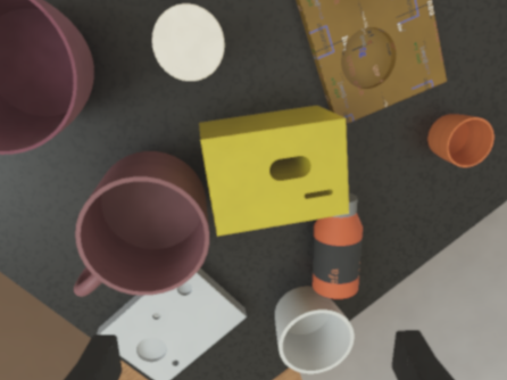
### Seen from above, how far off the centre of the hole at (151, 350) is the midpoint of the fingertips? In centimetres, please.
About 19.7 cm.

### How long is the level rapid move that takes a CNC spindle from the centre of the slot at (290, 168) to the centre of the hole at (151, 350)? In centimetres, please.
About 22.3 cm.

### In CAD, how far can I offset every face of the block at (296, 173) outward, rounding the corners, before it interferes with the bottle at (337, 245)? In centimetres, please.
About 0.4 cm.

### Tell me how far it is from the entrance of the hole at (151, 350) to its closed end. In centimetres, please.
About 0.5 cm.

